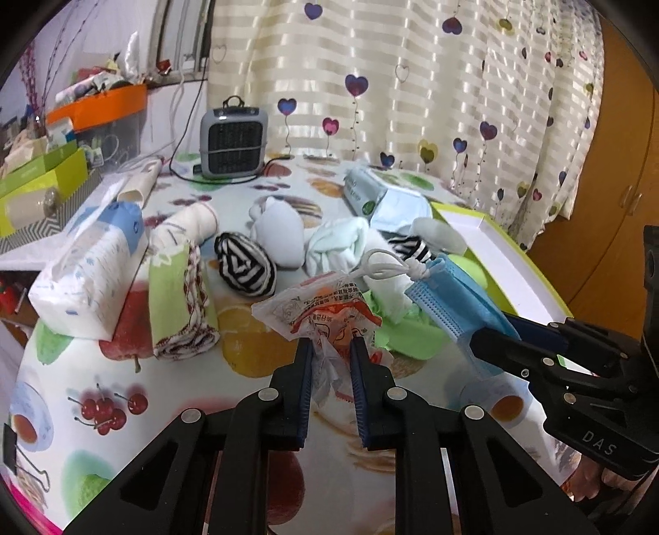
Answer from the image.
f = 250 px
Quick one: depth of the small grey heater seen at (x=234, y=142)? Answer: 14.2 inches
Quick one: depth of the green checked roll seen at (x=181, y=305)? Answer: 6.4 inches
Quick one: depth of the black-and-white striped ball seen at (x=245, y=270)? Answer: 8.6 inches
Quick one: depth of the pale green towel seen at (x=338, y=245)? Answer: 9.4 inches
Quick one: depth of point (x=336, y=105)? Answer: 21.3 inches
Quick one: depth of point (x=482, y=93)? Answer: 20.1 inches
